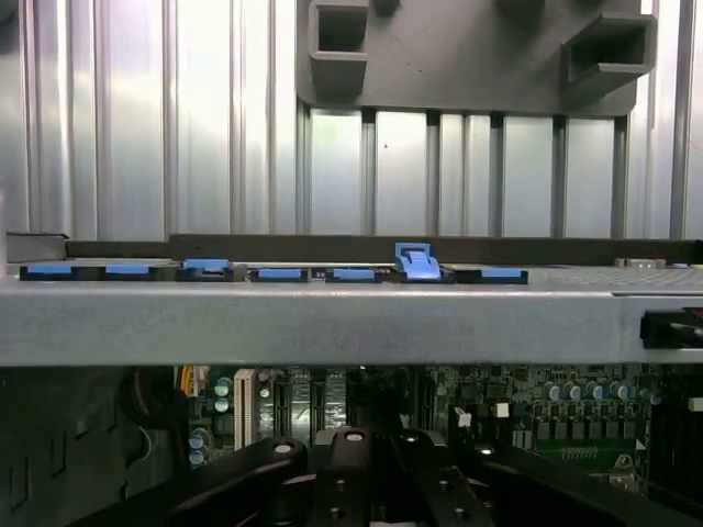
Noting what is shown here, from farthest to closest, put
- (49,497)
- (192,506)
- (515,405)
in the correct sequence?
(515,405) > (49,497) > (192,506)

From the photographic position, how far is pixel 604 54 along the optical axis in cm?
24.4

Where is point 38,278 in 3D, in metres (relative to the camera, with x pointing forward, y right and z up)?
(0.111, -0.081, -0.003)

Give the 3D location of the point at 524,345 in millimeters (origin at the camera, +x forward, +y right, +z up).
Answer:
(98, 40, -17)

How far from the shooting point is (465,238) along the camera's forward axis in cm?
25.1

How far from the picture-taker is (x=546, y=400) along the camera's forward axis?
0.832 feet

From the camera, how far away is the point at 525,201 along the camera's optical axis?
0.27 m

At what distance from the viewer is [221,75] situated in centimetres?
25.5

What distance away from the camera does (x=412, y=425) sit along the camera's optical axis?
0.812 ft

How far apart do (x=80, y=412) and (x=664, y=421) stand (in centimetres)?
30.5

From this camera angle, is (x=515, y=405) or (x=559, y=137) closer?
(x=515, y=405)

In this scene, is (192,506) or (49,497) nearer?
(192,506)

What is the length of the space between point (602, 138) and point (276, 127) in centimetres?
20.3

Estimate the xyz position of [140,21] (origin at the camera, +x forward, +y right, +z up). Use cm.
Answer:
(25.1, -12.4, 14.5)

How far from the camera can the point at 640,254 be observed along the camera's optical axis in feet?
0.83

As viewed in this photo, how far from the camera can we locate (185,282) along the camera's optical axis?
10.7 cm

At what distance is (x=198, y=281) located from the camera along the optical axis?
109mm

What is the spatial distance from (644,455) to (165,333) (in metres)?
0.29

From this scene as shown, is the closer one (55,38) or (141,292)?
(141,292)

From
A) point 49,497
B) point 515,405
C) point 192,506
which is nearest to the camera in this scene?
point 192,506

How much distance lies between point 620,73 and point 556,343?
0.645 feet

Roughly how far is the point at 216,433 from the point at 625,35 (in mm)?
312

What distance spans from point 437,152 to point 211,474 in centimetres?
22.6
